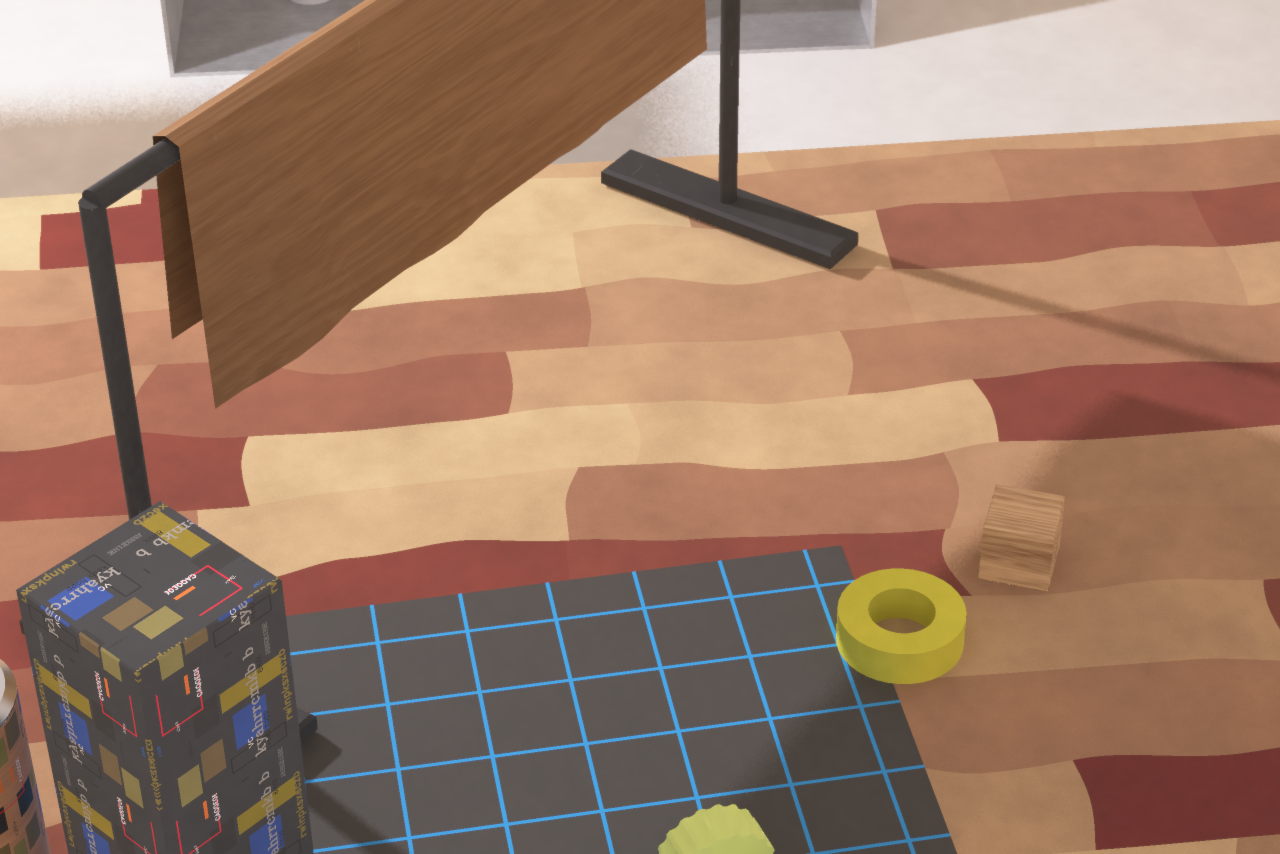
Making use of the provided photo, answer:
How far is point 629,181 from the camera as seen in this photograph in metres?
1.60

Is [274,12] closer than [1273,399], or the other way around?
[1273,399]

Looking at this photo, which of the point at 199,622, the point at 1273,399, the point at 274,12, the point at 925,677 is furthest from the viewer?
the point at 274,12

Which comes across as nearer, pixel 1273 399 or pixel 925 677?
pixel 925 677

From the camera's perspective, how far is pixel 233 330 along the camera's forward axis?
1205 millimetres

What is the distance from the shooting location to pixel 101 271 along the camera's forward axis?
3.687 feet

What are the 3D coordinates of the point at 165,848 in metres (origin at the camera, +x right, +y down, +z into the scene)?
(-0.180, 0.160, 1.027)

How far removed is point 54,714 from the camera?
1.04 m

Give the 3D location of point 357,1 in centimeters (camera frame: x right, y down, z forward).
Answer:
(-34.0, -51.2, 325.7)

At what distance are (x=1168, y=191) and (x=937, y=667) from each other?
45.2cm

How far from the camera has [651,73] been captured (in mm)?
1425

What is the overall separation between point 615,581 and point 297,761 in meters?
0.29

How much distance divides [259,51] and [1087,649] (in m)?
2.06

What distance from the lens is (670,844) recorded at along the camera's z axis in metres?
1.14

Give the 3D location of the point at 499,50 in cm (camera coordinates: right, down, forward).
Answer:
(-6.8, -18.1, 130.3)

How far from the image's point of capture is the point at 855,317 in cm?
150.4

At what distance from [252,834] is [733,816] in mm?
207

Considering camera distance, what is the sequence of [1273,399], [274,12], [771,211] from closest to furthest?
[1273,399]
[771,211]
[274,12]

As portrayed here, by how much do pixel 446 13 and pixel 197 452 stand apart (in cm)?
29.3

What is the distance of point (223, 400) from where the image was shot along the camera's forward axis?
121.8cm

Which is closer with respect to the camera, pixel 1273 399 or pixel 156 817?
pixel 156 817

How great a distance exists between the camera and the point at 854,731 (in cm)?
124.6

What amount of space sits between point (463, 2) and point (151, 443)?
1.019 ft
